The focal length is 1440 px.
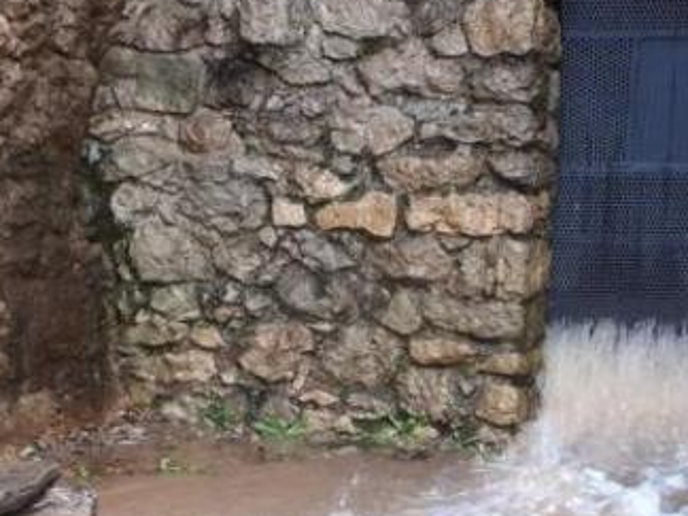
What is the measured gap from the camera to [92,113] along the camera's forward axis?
476 cm

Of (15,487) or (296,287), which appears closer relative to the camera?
(15,487)

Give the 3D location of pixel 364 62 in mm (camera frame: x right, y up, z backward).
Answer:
(63, 619, -4577)

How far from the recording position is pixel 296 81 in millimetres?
4640

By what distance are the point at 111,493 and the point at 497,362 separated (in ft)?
4.22

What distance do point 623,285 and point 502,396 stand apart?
21.6 inches

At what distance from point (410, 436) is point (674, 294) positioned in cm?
97

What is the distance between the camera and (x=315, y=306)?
4.71 metres

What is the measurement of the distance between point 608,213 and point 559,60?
0.52 meters

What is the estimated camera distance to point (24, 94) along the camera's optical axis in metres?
4.34

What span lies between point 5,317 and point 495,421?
1567mm

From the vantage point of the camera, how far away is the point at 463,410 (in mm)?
4612

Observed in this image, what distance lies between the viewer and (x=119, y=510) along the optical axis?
13.1 feet

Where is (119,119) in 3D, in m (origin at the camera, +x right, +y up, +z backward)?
(-0.75, 0.46, -4.78)

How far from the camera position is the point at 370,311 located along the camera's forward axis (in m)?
4.67

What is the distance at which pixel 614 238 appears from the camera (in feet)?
15.4

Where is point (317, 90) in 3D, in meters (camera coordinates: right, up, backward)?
(-0.09, 0.54, -4.63)

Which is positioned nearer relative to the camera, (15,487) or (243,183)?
(15,487)

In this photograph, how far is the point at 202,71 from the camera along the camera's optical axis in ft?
15.5

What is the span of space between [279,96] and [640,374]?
1478mm
